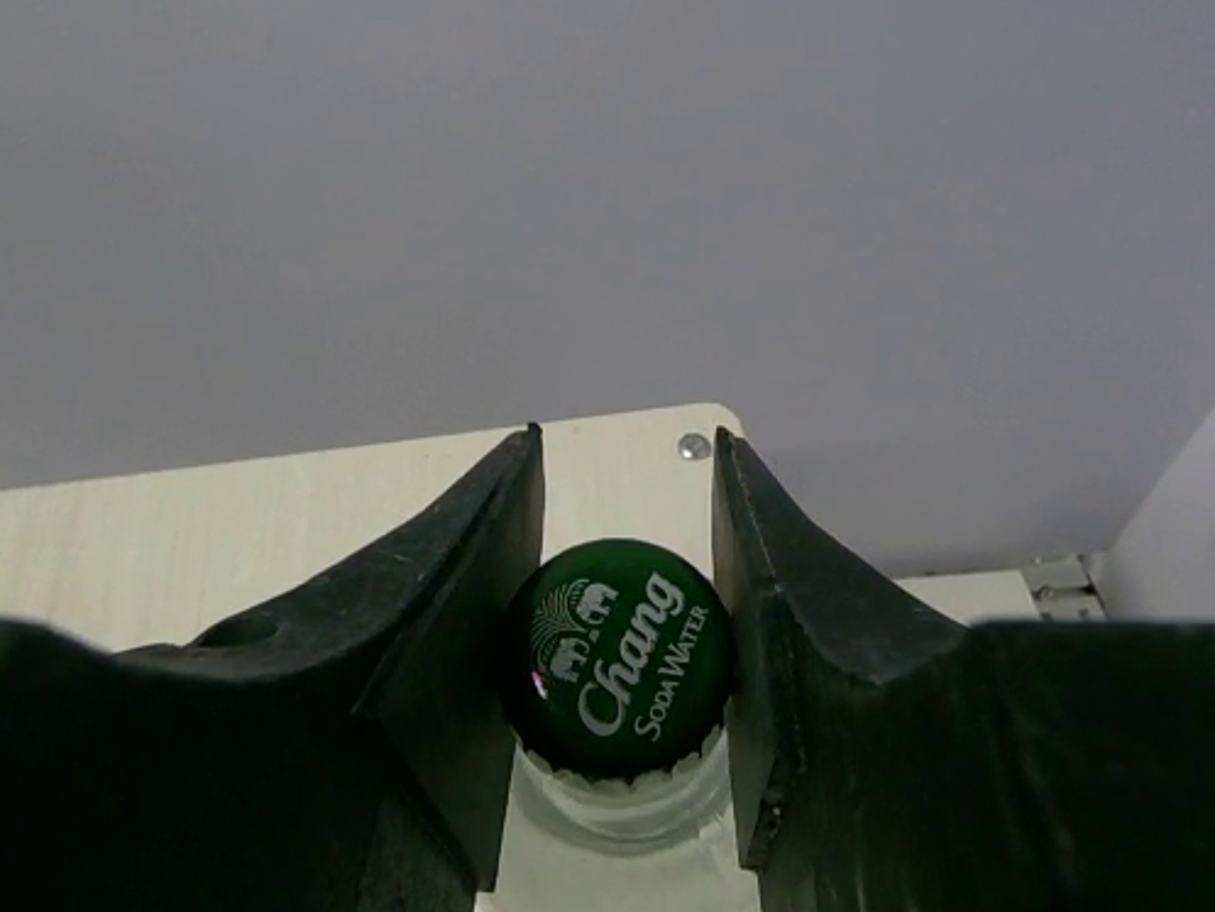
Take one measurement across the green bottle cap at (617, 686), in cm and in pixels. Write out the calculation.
Actual size ~ 2.5 cm
Edge pixels: (617, 541), (617, 776)
Size in the image = 776 - 541 = 235 px
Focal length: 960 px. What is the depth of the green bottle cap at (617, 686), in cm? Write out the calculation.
Depth = focal length * actual size / size in the image = 960 * 2.5 / 235 = 10.2 cm
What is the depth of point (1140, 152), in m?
0.452
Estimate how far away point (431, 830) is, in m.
0.073
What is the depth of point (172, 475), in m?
0.324
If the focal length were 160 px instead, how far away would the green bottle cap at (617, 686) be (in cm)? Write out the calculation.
Depth = focal length * actual size / size in the image = 160 * 2.5 / 235 = 1.7 cm
